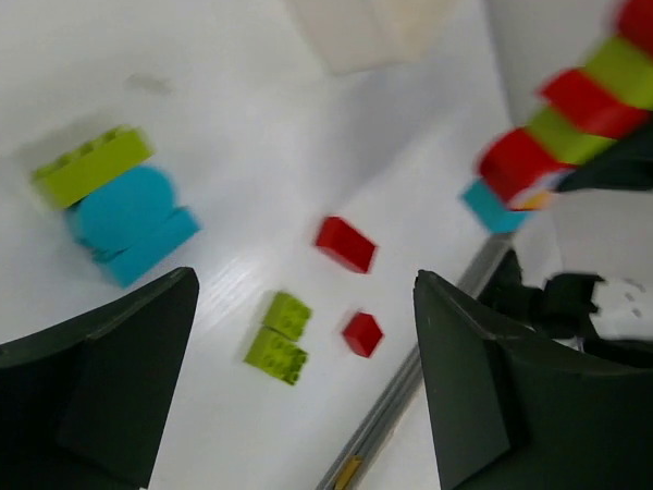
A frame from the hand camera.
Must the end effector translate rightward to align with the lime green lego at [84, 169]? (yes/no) No
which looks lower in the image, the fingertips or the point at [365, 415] The point at [365, 415] is lower in the image.
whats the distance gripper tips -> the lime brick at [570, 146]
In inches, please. From the end effector fingertips to the lime brick at [570, 146] it is 6.6 inches.
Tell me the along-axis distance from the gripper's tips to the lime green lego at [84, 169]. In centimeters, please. The lime green lego at [84, 169] lies ahead of the gripper tips, along the gripper axis, by 9.7 centimeters.
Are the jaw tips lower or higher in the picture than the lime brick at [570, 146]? In the picture, the jaw tips appear lower than the lime brick at [570, 146].
